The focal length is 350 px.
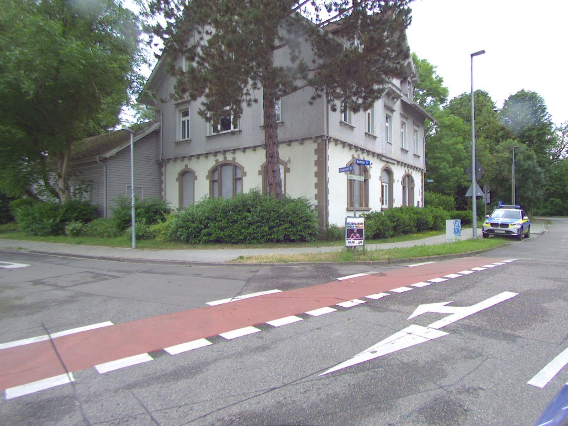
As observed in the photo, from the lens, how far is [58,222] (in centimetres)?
2057

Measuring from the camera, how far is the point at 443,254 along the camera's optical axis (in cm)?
1148

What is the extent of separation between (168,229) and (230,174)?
620 centimetres

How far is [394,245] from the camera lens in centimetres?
1393

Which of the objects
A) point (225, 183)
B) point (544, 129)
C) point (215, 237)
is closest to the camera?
point (215, 237)

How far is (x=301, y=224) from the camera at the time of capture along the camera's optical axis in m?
13.9

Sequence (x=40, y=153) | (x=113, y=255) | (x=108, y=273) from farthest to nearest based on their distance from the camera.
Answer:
(x=40, y=153), (x=113, y=255), (x=108, y=273)

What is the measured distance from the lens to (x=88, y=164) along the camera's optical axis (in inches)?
910

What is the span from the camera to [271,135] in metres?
14.7

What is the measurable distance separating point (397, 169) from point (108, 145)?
1944 cm

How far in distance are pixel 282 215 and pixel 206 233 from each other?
306 cm

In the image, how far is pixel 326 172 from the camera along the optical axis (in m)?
16.5

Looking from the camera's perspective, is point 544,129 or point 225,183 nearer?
point 225,183

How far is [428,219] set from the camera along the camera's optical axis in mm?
20463

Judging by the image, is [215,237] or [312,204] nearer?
[215,237]

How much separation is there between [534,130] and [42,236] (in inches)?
2471

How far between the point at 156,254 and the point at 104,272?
98.0 inches

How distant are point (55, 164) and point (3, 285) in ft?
51.7

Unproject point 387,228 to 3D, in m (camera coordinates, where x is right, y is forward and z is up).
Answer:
(4.98, 16.83, -0.73)

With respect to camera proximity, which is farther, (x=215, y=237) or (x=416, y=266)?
(x=215, y=237)

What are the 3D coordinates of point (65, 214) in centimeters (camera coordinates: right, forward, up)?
(-1217, 2004, -6)

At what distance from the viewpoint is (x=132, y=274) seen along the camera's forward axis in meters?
8.99

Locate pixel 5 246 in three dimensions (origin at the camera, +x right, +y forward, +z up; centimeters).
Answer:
(-1236, 1603, -145)
